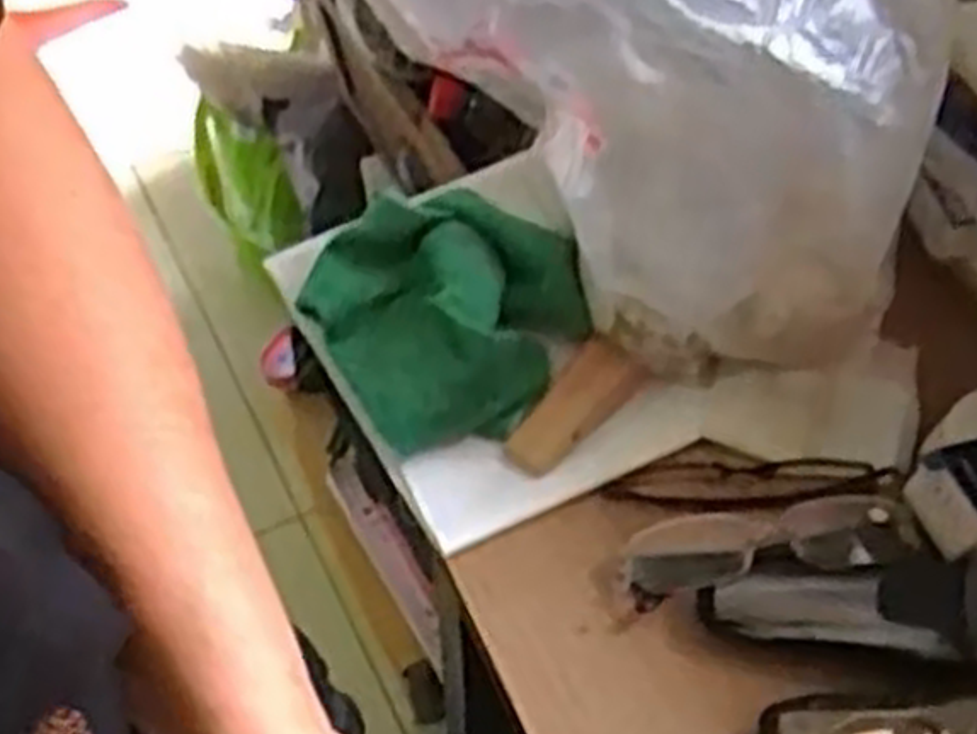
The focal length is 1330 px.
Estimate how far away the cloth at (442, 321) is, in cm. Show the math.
Edges: (375, 429), (569, 235)
True span ≈ 13.6 cm
Span in pixels = √((569 − 375)² + (429 − 235)²) = 274 px
Depth = focal length × true span / span in pixels = 1330 × 13.6 / 274 = 66.0 cm
